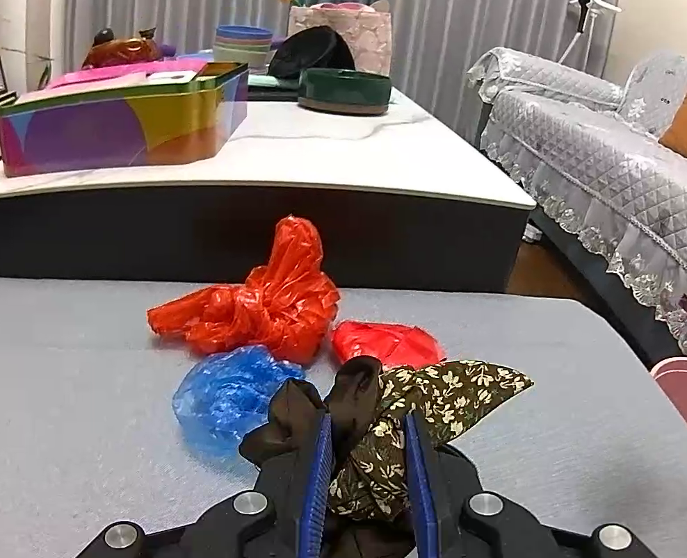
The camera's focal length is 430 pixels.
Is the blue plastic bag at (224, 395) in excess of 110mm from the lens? Yes.
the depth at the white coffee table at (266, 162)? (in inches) 14.7in.
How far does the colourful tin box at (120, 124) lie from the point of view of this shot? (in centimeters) 32.5cm.
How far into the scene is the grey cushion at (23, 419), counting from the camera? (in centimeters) 22.5cm.
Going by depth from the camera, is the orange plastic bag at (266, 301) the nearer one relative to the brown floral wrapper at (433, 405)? No.
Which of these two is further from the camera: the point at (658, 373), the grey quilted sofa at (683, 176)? The grey quilted sofa at (683, 176).
